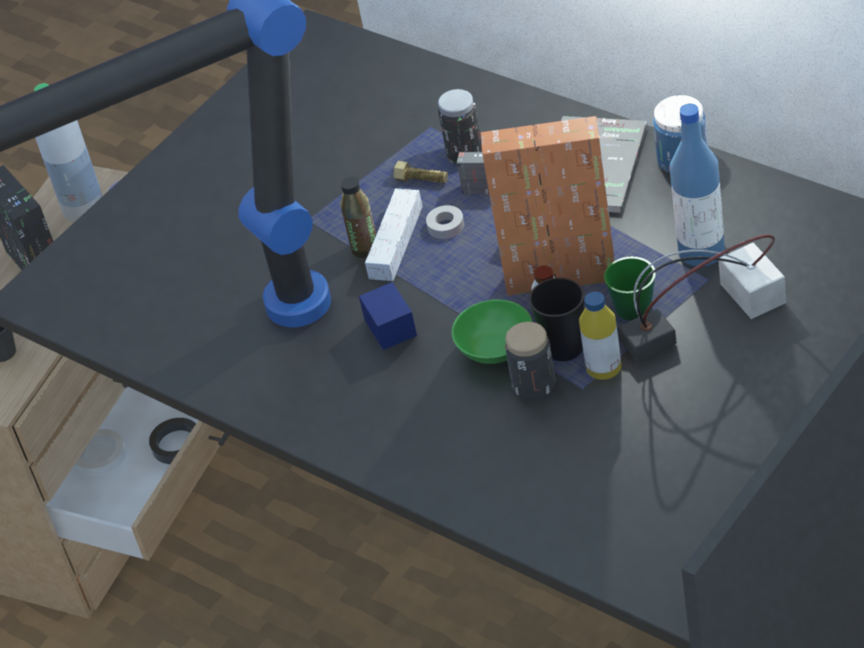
- From where the camera is, is the box seen at (387, 316) the more distant one compared to the spot at (34, 392)? (yes/no)
- No
- From where the camera is, is the spot at (295, 124) the more distant one compared to the jar seen at (529, 360)? (yes/no)
- Yes
- From where the camera is, is the spot at (216, 41) the more distant one compared to the spot at (614, 130)? (yes/no)
- No
